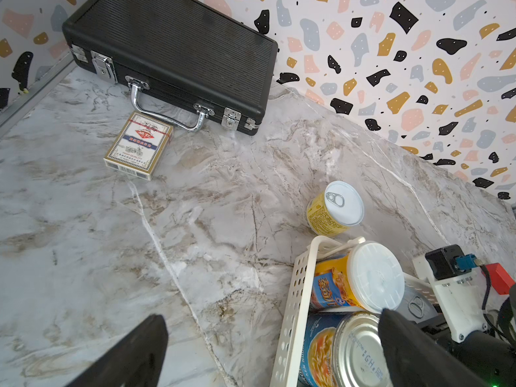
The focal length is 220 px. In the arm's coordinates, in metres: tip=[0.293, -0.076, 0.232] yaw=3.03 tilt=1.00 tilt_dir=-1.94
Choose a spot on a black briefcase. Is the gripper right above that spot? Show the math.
Black briefcase: pixel (173, 57)
Where the gripper would land: (207, 323)
Offset right in the image ~ -0.105 m
Offset up in the image ~ 0.344 m
Image right, in the arm's axes = (cos(yaw), sin(yaw)) = (cos(3.03), sin(3.03)) = (-0.994, 0.111)
Image up, in the arm's axes = (-sin(yaw), cos(yaw)) = (-0.111, -0.994)
Move = offset right * image right + offset up * image up = -0.105 * (-0.994, 0.111) + 0.344 * (-0.111, -0.994) = (0.066, -0.354) m
New position = tip + move = (0.293, -0.076) + (0.066, -0.354) = (0.359, -0.430) m
Length of the move = sqrt(0.066**2 + (-0.354)**2) = 0.360 m
Lined up (within 0.02 m)? 0.360 >= 0.02, so no
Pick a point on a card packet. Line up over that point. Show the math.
Card packet: pixel (138, 147)
Where the gripper would land: (207, 323)
Offset right in the image ~ -0.125 m
Offset up in the image ~ 0.208 m
Image right, in the arm's axes = (cos(yaw), sin(yaw)) = (cos(3.03), sin(3.03)) = (-0.994, 0.111)
Image up, in the arm's axes = (-sin(yaw), cos(yaw)) = (-0.111, -0.994)
Move = offset right * image right + offset up * image up = -0.125 * (-0.994, 0.111) + 0.208 * (-0.111, -0.994) = (0.101, -0.221) m
New position = tip + move = (0.293, -0.076) + (0.101, -0.221) = (0.394, -0.297) m
Length of the move = sqrt(0.101**2 + (-0.221)**2) = 0.243 m
Lined up already (within 0.02 m)? 0.243 >= 0.02, so no
